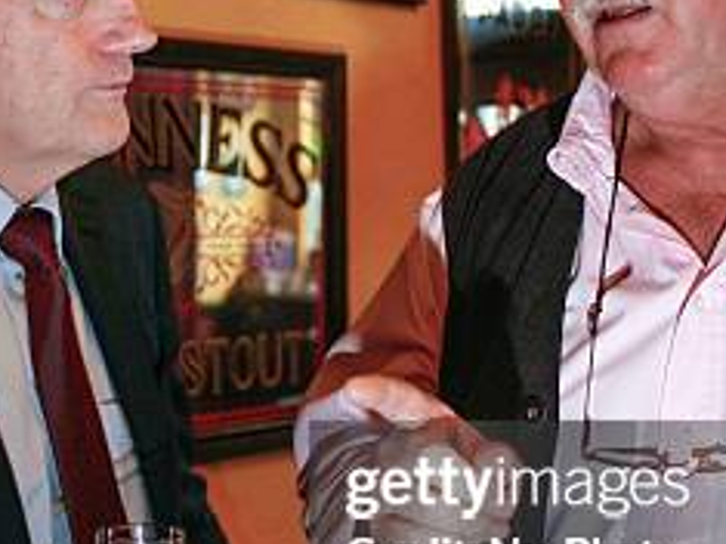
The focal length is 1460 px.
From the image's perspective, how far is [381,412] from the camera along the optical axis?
1406mm

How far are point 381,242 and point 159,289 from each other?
1.05m

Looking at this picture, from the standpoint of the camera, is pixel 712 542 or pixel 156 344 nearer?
pixel 712 542

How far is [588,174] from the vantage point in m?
1.73

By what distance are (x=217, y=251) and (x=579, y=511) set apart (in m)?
1.04

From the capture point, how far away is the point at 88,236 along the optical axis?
71.4 inches

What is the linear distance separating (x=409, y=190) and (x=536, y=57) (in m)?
0.53

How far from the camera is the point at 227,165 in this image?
8.14 feet

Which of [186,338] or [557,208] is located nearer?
[557,208]

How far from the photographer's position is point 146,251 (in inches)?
75.9

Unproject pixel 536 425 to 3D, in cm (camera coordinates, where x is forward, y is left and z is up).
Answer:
(163, -18, -17)

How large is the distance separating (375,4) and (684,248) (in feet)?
4.45

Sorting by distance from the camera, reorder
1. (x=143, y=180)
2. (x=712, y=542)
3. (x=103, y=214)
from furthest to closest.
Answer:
(x=143, y=180)
(x=103, y=214)
(x=712, y=542)

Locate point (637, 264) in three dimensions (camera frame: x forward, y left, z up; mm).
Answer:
(1656, -294, 8)

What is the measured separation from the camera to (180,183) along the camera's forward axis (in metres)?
2.40

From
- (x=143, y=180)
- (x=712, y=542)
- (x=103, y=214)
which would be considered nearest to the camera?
(x=712, y=542)

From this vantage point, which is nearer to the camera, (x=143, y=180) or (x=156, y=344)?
(x=156, y=344)

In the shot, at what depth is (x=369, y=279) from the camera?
2911mm

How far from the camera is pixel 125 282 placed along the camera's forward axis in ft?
6.01

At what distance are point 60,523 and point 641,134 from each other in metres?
0.81

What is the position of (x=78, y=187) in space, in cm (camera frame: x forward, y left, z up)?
(187, 37, 11)

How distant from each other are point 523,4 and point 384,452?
193 centimetres

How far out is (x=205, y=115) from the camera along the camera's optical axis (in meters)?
2.44
